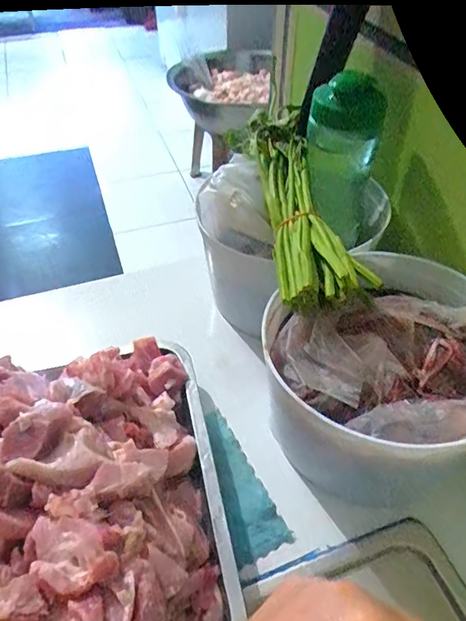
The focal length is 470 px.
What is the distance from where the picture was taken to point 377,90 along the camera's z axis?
44.7 cm

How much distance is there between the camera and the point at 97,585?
11.40 inches

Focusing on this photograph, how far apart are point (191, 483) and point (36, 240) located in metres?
2.013

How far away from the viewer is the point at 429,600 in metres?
0.374

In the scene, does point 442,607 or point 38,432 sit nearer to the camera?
point 38,432

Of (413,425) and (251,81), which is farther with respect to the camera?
(251,81)

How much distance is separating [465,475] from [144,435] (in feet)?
0.961

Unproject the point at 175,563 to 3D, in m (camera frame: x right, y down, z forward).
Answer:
(-0.039, 0.173, 0.321)

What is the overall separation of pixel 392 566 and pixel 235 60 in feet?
6.551

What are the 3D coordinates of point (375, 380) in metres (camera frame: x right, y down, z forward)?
(0.113, 0.056, 0.374)

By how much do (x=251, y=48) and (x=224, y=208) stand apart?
5.969 feet

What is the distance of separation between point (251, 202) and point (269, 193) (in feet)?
0.066

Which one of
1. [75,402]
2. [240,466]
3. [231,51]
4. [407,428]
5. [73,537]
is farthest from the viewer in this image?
[231,51]

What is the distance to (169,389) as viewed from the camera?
1.504 ft

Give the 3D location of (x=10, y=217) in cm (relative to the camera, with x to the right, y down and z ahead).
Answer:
(-100.7, -42.1, 212.6)

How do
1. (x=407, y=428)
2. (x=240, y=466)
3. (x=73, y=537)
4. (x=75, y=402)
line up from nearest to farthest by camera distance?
(x=73, y=537)
(x=407, y=428)
(x=75, y=402)
(x=240, y=466)

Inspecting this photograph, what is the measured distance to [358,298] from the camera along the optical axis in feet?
1.329

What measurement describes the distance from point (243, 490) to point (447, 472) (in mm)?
188

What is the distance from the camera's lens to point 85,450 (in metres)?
0.336

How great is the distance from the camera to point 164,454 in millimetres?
380

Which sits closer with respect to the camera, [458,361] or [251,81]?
[458,361]

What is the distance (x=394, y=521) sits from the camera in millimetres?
419

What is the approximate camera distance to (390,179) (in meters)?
0.505
